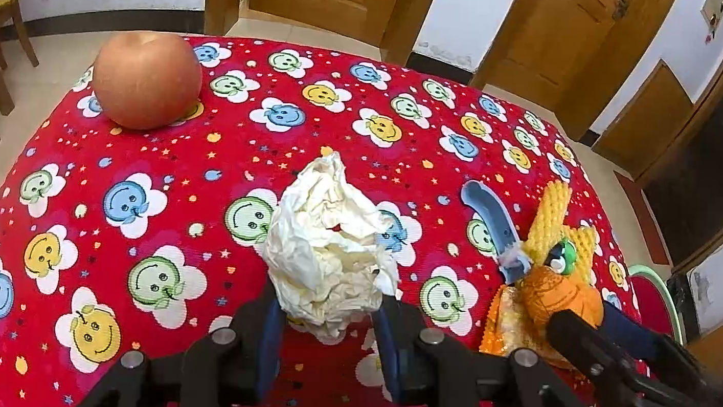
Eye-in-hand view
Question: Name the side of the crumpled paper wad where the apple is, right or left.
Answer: left

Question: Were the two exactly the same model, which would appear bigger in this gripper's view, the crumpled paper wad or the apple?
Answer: the crumpled paper wad

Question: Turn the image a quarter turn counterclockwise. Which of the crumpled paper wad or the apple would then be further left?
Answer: the apple

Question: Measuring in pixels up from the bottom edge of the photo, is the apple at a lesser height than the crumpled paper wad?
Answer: no

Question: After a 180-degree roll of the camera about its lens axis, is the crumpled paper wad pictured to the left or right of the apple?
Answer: left

